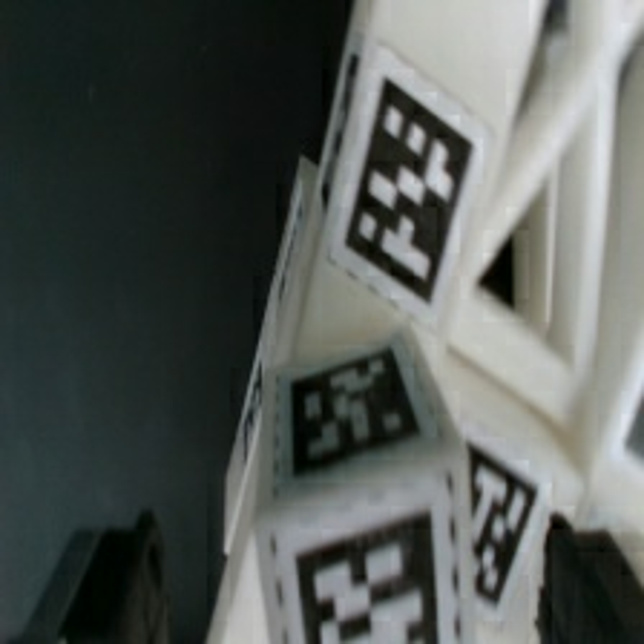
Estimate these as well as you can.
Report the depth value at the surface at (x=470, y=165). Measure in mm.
Approx. 92 millimeters
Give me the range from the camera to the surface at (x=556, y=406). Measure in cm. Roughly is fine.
Approx. 11 centimeters
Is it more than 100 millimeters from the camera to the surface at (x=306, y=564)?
No
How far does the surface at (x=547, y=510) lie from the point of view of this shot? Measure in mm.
Approx. 108 millimeters
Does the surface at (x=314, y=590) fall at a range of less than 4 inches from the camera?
Yes
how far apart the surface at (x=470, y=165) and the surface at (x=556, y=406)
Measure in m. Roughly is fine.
Approx. 0.05 meters
